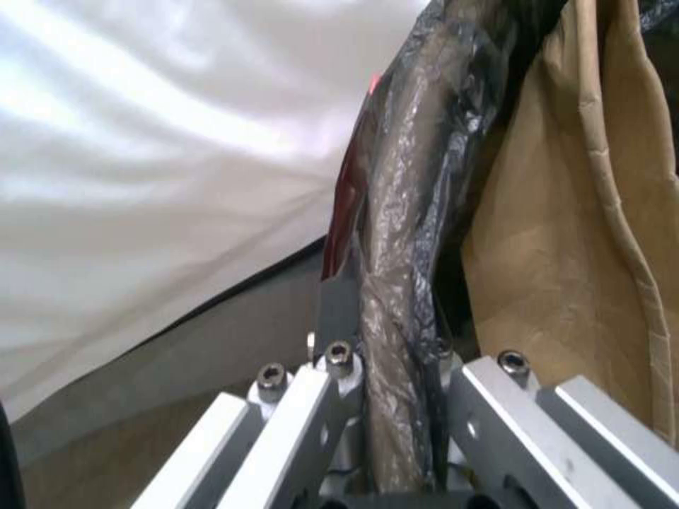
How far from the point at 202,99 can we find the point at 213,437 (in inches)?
8.26

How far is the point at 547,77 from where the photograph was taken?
5.43 inches

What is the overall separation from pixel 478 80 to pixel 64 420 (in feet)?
2.23

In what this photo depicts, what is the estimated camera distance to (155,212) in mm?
267

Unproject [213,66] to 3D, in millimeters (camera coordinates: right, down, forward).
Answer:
(-87, -99, 237)

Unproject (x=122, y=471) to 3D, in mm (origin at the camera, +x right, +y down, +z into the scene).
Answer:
(-352, 261, 553)

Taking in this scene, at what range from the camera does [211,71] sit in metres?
0.24

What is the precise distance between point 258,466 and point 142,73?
221 mm

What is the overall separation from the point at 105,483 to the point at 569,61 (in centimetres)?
70.7

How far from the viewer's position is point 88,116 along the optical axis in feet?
0.72

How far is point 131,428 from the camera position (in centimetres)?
56.9

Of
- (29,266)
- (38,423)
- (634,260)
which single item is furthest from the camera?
(38,423)

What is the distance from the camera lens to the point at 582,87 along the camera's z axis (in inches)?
4.86

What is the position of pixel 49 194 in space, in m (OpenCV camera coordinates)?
(-0.196, -0.032, 0.230)

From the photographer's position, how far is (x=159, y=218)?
0.889 ft

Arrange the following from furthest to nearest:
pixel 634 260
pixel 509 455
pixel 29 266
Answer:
pixel 29 266, pixel 634 260, pixel 509 455

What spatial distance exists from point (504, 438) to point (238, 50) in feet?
0.80

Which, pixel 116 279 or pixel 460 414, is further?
pixel 116 279

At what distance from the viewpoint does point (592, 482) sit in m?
0.06

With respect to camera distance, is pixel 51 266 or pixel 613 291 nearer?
pixel 613 291

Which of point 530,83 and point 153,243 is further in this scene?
point 153,243

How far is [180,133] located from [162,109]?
0.02m

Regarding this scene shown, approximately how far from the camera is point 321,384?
0.296ft
